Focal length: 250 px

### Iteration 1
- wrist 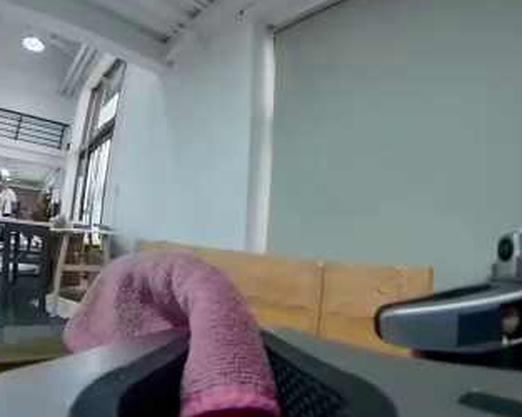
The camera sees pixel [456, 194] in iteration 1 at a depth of 0.96 m.

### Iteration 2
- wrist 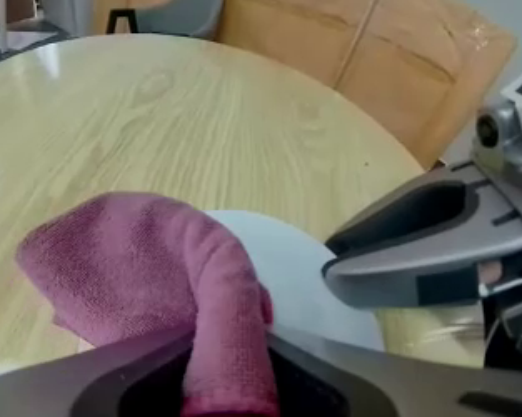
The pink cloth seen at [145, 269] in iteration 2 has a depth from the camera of 0.11 m.
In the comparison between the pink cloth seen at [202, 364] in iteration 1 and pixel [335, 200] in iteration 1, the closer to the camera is the pink cloth seen at [202, 364] in iteration 1.

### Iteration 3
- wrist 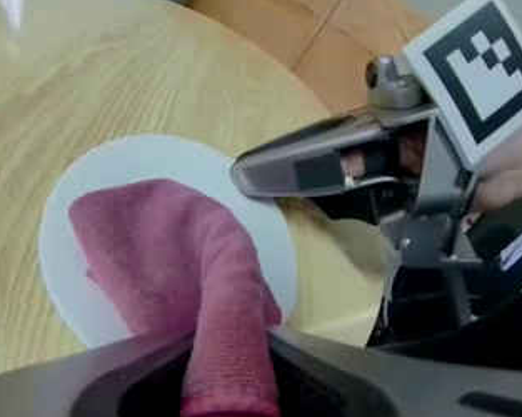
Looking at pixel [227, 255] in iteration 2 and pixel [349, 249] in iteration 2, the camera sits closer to pixel [227, 255] in iteration 2.

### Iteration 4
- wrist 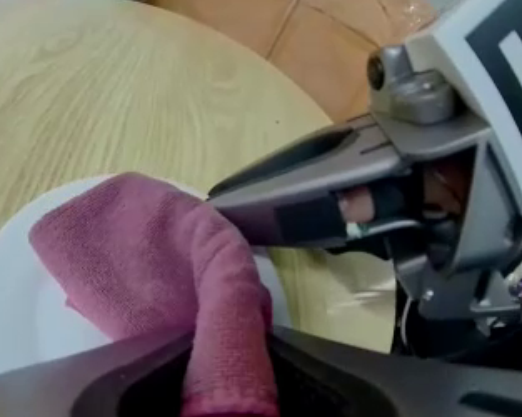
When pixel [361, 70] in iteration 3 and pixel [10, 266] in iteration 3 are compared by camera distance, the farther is pixel [361, 70] in iteration 3.
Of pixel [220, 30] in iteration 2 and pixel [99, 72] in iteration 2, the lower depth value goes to pixel [99, 72] in iteration 2.
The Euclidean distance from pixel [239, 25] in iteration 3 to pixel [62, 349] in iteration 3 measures 1.10 m.
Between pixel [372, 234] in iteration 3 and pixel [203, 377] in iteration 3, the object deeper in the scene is pixel [372, 234] in iteration 3.
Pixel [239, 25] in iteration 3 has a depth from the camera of 0.85 m.
